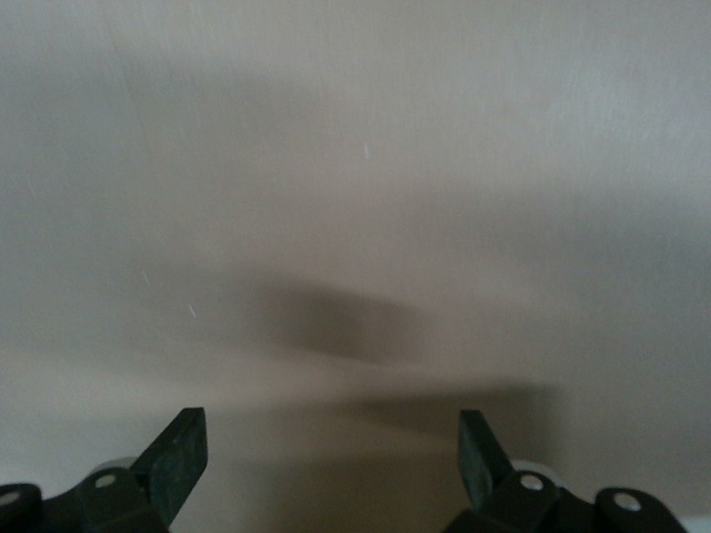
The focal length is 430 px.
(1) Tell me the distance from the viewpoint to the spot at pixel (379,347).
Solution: The z-distance from the camera to the spot at pixel (379,347) is 20.8 centimeters.
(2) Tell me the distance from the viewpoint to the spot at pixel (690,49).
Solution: The z-distance from the camera to the spot at pixel (690,49) is 16.0 centimeters.
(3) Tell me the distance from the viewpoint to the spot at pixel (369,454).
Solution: The z-distance from the camera to the spot at pixel (369,454) is 23.2 centimeters.
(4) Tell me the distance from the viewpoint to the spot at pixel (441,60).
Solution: The z-distance from the camera to the spot at pixel (441,60) is 16.3 centimeters.
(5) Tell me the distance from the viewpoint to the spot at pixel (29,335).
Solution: The z-distance from the camera to the spot at pixel (29,335) is 21.2 centimeters.
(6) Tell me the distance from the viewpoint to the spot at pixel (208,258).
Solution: The z-distance from the camera to the spot at pixel (208,258) is 19.5 centimeters.
